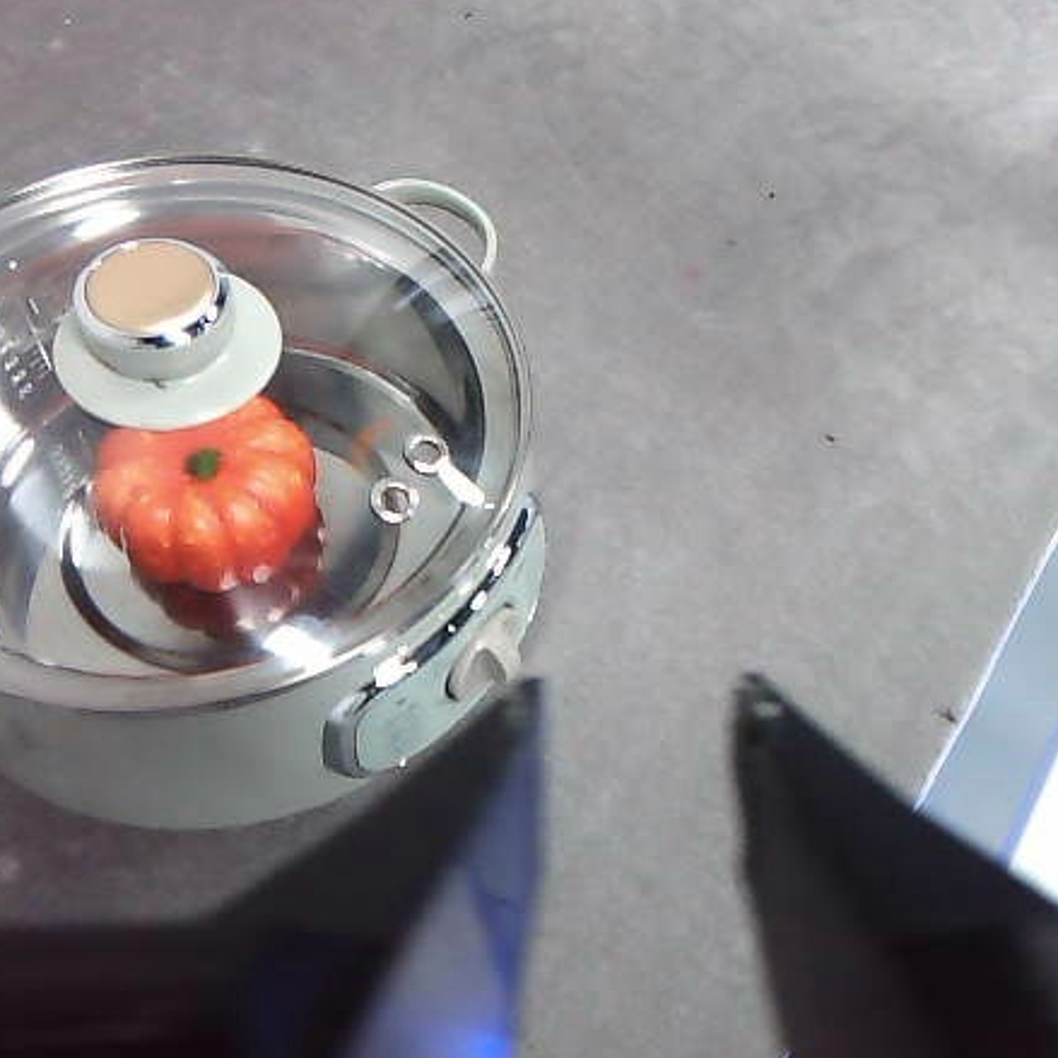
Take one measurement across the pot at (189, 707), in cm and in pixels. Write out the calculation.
Real span ≈ 26.9 cm
Edge pixels: (197, 157), (197, 827)
Span in the image = 827 - 157 = 670 px
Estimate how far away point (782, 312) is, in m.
0.639
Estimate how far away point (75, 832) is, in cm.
44.6
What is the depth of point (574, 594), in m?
0.526
